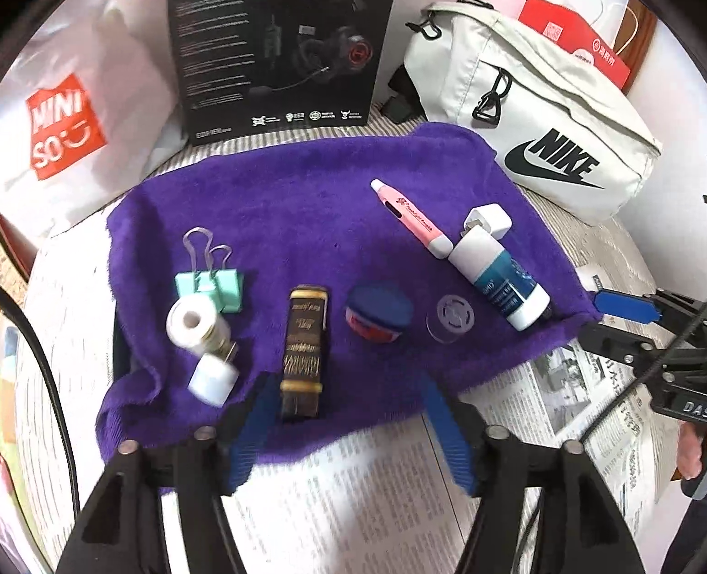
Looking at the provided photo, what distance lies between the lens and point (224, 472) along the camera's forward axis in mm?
59

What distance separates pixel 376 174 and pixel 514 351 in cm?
18.4

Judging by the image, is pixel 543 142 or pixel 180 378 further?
pixel 543 142

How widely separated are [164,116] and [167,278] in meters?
0.186

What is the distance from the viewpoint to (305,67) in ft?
0.712

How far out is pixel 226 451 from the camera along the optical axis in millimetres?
63

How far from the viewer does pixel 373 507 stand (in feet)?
0.400

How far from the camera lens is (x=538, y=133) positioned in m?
0.218

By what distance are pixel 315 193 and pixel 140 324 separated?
6.49 inches

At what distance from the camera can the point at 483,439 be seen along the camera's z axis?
0.225 ft

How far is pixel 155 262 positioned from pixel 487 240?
232mm

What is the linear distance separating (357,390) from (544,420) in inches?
5.75

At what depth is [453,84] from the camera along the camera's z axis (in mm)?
224

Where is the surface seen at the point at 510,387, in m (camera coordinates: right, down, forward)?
(0.112, 0.069, 0.167)

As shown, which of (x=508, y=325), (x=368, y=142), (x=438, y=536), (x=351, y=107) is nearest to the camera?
(x=438, y=536)

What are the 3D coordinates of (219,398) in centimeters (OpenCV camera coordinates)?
(-7.0, 5.7, 12.5)

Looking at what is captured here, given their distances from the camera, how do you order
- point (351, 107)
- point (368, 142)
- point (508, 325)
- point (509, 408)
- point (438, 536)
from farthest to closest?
1. point (351, 107)
2. point (368, 142)
3. point (508, 325)
4. point (509, 408)
5. point (438, 536)

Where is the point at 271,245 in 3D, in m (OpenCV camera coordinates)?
(-0.058, -0.030, 0.193)

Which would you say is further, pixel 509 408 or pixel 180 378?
pixel 509 408

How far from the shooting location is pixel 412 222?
0.682 ft

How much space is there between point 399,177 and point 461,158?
72 mm

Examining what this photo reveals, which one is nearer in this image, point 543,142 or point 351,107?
point 543,142

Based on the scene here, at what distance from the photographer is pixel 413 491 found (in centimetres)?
12.8
